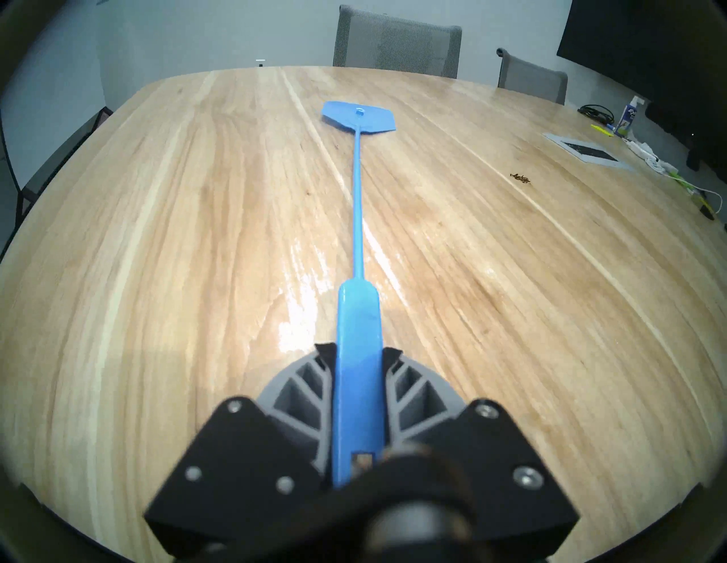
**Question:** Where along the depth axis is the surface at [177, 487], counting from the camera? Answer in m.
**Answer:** The surface at [177, 487] sits about 0.049m away.

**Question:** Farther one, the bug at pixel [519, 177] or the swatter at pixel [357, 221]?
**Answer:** It would be the bug.

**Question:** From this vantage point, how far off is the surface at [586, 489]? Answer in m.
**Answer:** Roughly 0.100m from the viewpoint.

